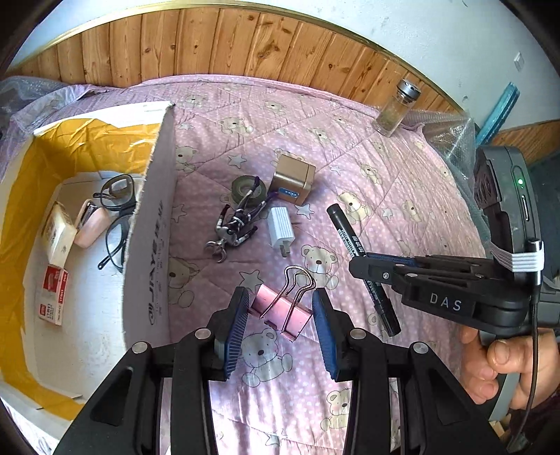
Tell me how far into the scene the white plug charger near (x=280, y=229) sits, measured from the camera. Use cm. Roughly 24.6cm.
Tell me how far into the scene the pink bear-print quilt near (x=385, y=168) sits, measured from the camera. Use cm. Roughly 42.0cm.
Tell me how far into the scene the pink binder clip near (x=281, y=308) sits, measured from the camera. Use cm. Roughly 12.2cm.
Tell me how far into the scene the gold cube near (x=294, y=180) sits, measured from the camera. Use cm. Roughly 26.7cm.
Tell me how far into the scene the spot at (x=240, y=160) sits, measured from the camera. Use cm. Roughly 31.1cm.
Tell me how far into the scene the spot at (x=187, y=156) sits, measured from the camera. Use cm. Roughly 29.2cm.
